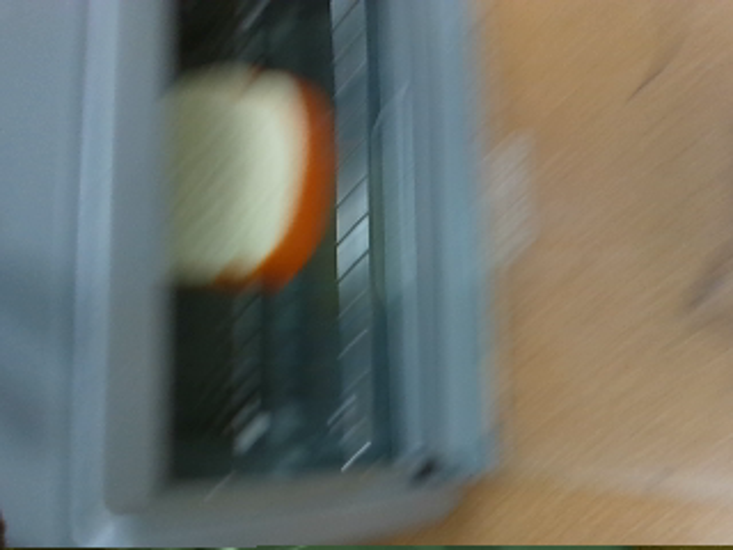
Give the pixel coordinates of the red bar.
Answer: Not in view.
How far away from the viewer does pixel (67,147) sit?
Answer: 23.4 cm.
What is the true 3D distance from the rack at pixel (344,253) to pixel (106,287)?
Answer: 12.4 cm.
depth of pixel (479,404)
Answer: 33.6 cm.
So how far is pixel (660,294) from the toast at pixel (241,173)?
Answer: 22.0 cm.
